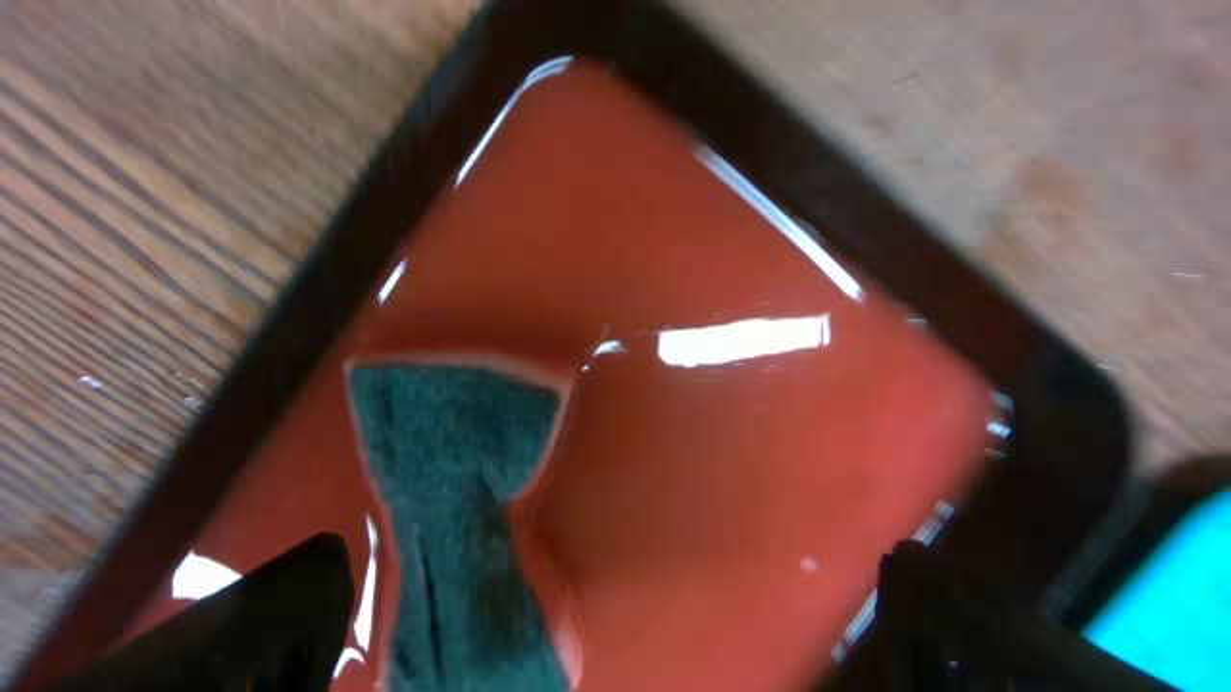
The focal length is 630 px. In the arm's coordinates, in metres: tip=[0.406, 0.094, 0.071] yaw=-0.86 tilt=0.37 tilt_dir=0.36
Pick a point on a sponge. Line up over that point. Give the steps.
Sponge: at (454, 421)
Spot straight below the gripper: (576, 440)
Error right in the picture ≈ -0.029 m
Error up in the picture ≈ 0.012 m
Picture right, in the arm's axes = (cos(yaw), sin(yaw)) = (cos(-0.86), sin(-0.86)) = (0.652, -0.758)
Picture up, in the arm's axes = (-sin(yaw), cos(yaw)) = (0.758, 0.652)
Move = error right * picture right + error up * picture up = -0.029 * (0.652, -0.758) + 0.012 * (0.758, 0.652) = (-0.010, 0.030) m
Target = tip + move = (0.406, 0.094) + (-0.010, 0.030) = (0.396, 0.124) m
Distance to move = sqrt((-0.010)^2 + 0.030^2) = 0.032 m
Lined up before the move (within 0.02 m)? 0.032 >= 0.02, so no
